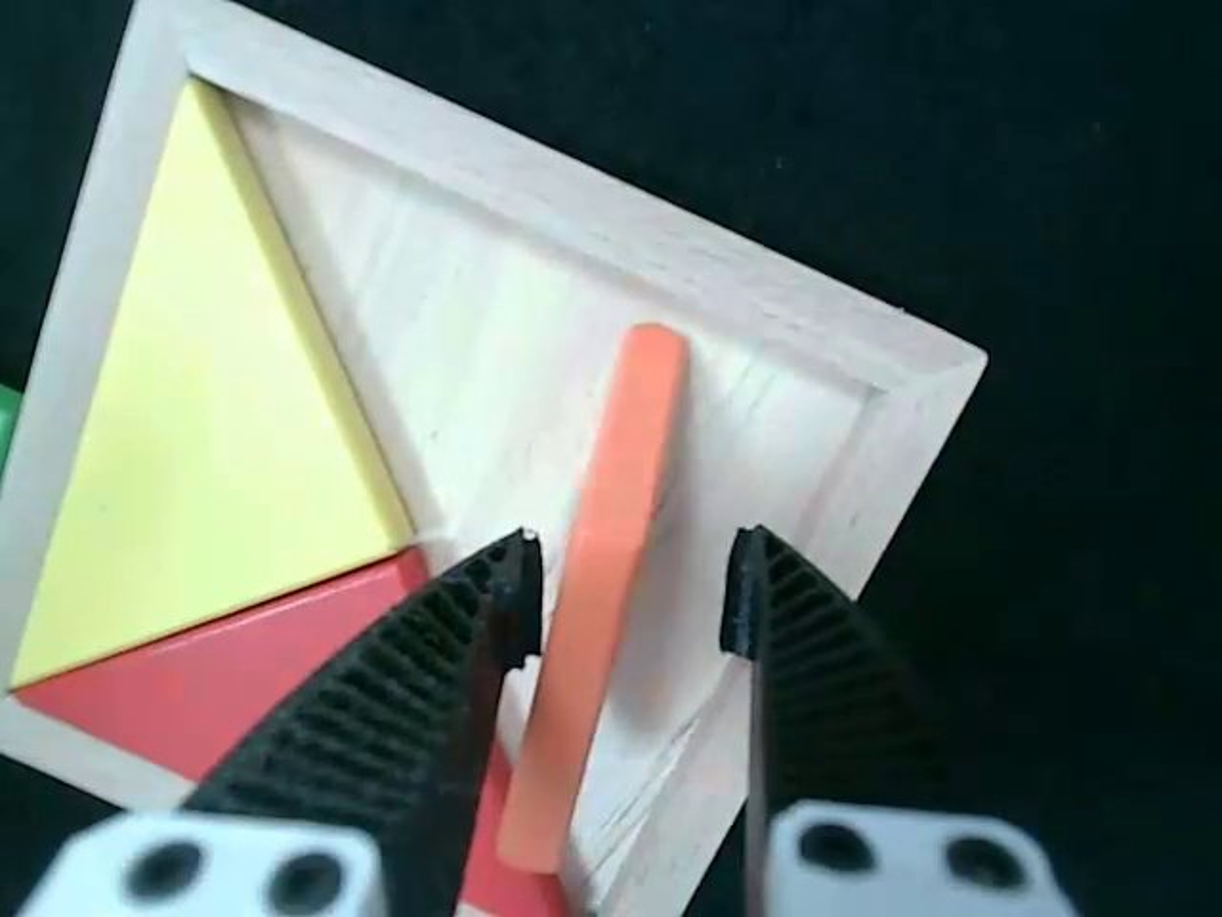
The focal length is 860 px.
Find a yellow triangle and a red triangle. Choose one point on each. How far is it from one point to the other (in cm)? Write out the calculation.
Yellow triangle: pixel (212, 423), depth ≈ 13.4 cm
Red triangle: pixel (251, 677), depth ≈ 14.3 cm
Offset in the image plane ≈ 4.1 cm
Depth offset = 14.3 - 13.4 = 0.9 cm
Total distance = √(offset in the image plane² + depth offset²) = √(4.1² + 0.9²) = 4.2 cm
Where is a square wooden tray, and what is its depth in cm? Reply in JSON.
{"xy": [575, 214], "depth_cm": 12.5}
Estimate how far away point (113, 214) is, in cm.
12.8
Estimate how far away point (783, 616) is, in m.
0.11
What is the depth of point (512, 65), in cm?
12.3
